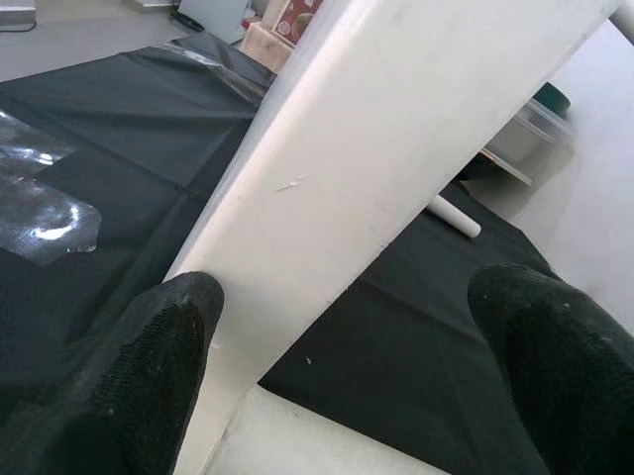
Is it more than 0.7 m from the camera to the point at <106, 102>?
no
